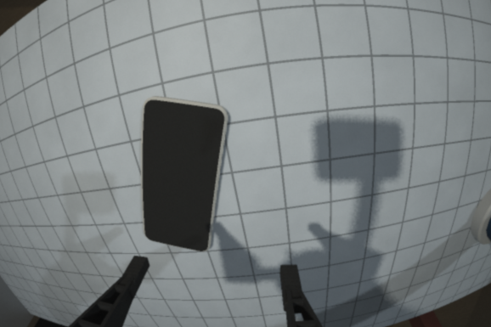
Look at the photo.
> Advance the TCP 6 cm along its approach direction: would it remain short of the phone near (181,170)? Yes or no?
Yes
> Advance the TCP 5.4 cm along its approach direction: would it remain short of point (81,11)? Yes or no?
Yes
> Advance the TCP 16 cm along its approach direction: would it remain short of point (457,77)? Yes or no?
No
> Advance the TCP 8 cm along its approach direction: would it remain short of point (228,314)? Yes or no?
Yes
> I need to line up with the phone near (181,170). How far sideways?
Left: 3.9 cm
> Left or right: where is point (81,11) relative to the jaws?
Left
